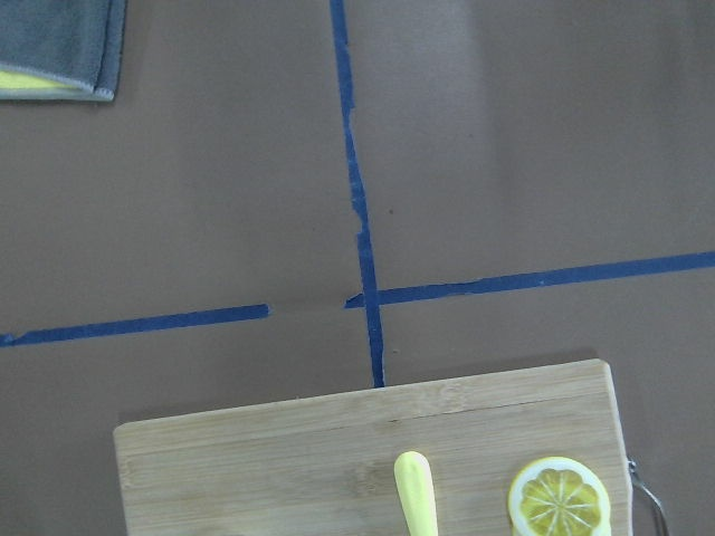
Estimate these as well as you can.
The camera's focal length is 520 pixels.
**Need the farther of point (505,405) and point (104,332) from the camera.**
point (104,332)

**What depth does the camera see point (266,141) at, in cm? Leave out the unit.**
36.4

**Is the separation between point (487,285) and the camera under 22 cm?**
no

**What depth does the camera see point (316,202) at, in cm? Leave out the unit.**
36.0

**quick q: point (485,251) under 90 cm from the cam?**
yes

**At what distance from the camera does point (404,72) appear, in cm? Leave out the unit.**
35.4

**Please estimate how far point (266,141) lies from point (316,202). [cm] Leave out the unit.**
5.7

